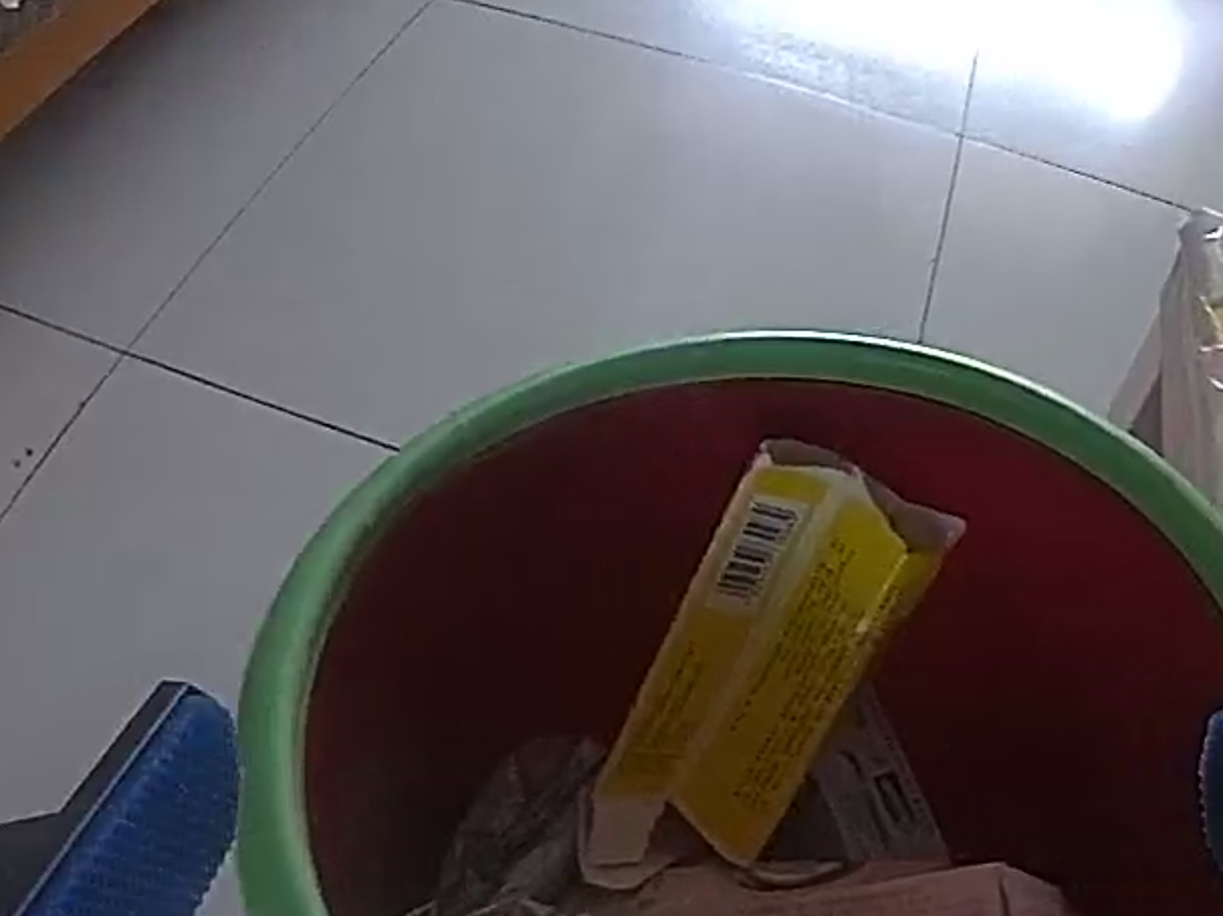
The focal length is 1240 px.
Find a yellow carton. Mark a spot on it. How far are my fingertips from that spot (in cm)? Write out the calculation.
Where the fingertips would meet: at (723, 685), depth ≈ 13.1 cm
Yellow carton: at (806, 574), depth ≈ 33.6 cm
Ahead = object depth − fingertip depth = 33.6 − 13.1 = 20.5 cm
Right of the fingertips ≈ 2.2 cm
Down from the fingertips ≈ 2.3 cm
Straight-line distance = √(ahead² + right² + down²) = √(20.5² + 2.2² + 2.3²) = 20.7 cm
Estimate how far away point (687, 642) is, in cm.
33.4
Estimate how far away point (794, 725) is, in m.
0.34
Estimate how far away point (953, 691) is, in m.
0.39
